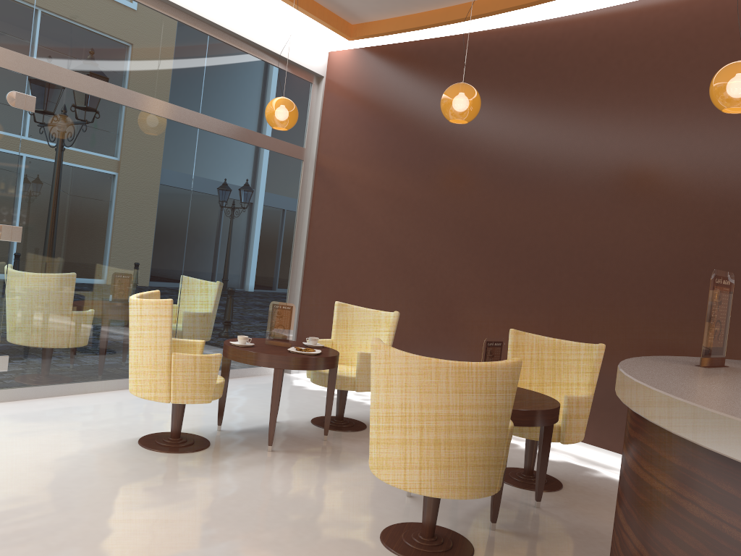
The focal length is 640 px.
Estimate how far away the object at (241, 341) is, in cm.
470.5
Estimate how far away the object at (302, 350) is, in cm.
471.9
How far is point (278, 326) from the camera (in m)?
4.880
